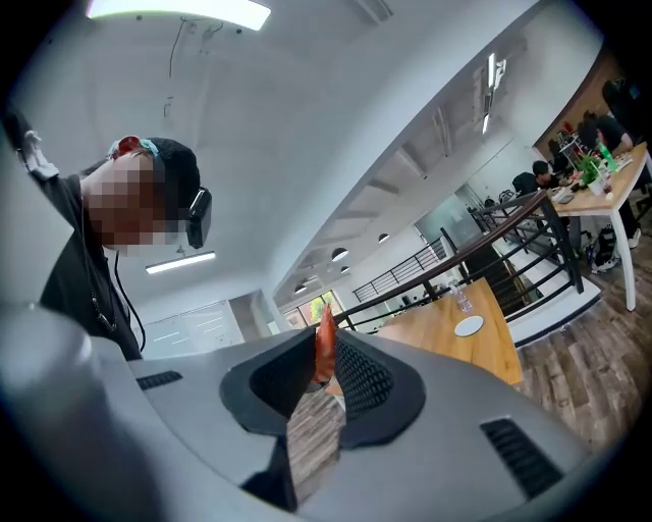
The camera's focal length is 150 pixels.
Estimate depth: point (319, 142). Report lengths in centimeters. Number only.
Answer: 169
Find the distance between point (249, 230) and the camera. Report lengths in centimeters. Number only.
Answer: 335
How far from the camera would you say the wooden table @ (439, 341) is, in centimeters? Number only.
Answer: 64
